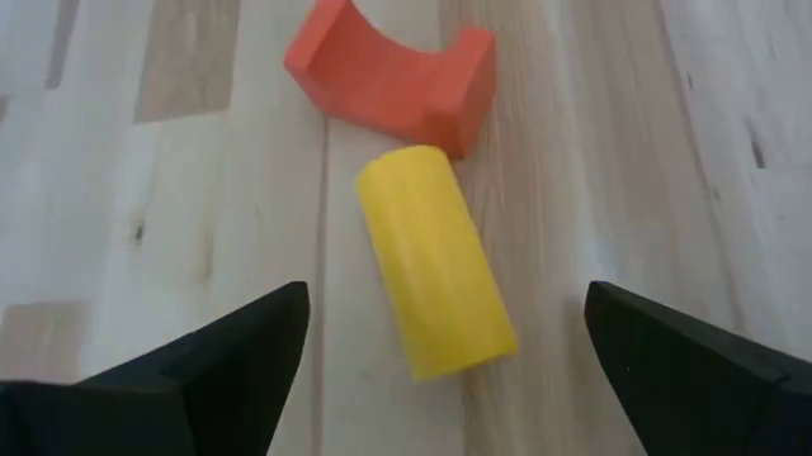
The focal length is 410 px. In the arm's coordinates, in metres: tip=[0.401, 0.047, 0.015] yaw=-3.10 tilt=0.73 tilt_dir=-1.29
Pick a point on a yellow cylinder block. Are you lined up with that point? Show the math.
Yellow cylinder block: pixel (435, 259)
Where the gripper would land if lowered straight down: (450, 301)
Gap right in the image: about -0.003 m
Gap up in the image: about 0.009 m
Image right, in the arm's axes = (cos(yaw), sin(yaw)) = (cos(-3.10), sin(-3.10)) = (-0.999, -0.042)
Image up, in the arm's axes = (-sin(yaw), cos(yaw)) = (0.042, -0.999)
Move = gap right * image right + gap up * image up = -0.003 * (-0.999, -0.042) + 0.009 * (0.042, -0.999) = (0.003, -0.009) m
Goal = tip + move = (0.401, 0.047) + (0.003, -0.009) = (0.404, 0.038) m
Distance to move = sqrt(0.003^2 + (-0.009)^2) = 0.009 m
Lined up (within 0.02 m)? 0.009 < 0.02, so yes
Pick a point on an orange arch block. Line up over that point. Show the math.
Orange arch block: pixel (386, 77)
Where the gripper would land if lowered straight down: (450, 301)
Gap right in the image: about -0.018 m
Gap up in the image: about 0.073 m
Image right, in the arm's axes = (cos(yaw), sin(yaw)) = (cos(-3.10), sin(-3.10)) = (-0.999, -0.042)
Image up, in the arm's axes = (-sin(yaw), cos(yaw)) = (0.042, -0.999)
Move = gap right * image right + gap up * image up = -0.018 * (-0.999, -0.042) + 0.073 * (0.042, -0.999) = (0.021, -0.072) m
Goal = tip + move = (0.401, 0.047) + (0.021, -0.072) = (0.422, -0.025) m
Distance to move = sqrt(0.021^2 + (-0.072)^2) = 0.075 m
Already lined up (within 0.02 m)? 0.075 >= 0.02, so no
